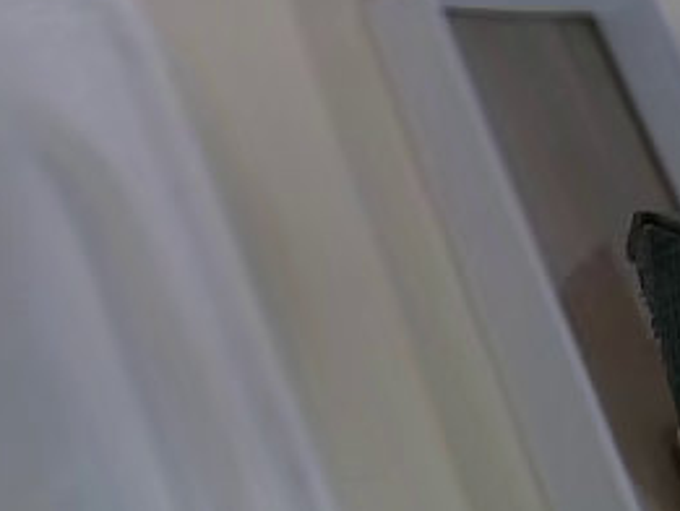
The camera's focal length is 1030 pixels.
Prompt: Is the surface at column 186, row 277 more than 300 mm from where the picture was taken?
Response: no

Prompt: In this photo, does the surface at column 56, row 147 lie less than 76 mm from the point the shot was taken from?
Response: no

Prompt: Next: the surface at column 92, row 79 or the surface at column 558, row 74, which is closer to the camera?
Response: the surface at column 92, row 79

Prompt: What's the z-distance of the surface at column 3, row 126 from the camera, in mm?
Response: 175 mm

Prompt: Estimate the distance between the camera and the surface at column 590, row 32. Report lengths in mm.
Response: 310 mm

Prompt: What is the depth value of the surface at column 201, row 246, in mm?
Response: 194 mm

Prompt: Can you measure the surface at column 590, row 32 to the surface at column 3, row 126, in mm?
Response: 194 mm

